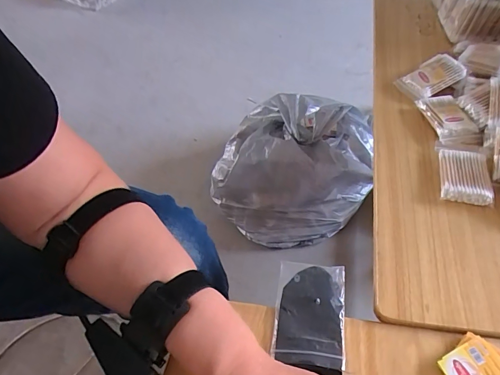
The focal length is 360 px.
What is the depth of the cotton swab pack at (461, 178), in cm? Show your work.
Edge pixels: (464, 145), (464, 203)
Actual span ≈ 7.1 cm
Span in the image = 203 − 145 = 58 px
Depth = focal length × actual span ÷ span in the image = 360 × 7.1 ÷ 58 = 44.1 cm
